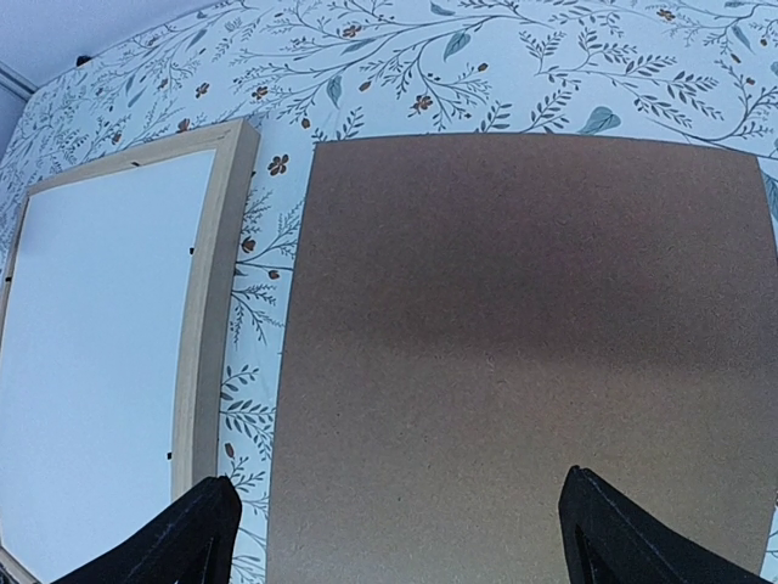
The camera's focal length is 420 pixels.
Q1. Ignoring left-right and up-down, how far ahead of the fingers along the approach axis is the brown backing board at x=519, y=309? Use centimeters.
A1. 12.4

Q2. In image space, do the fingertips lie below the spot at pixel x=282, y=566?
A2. no

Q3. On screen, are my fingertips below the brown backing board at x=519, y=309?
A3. yes

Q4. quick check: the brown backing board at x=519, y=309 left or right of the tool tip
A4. right

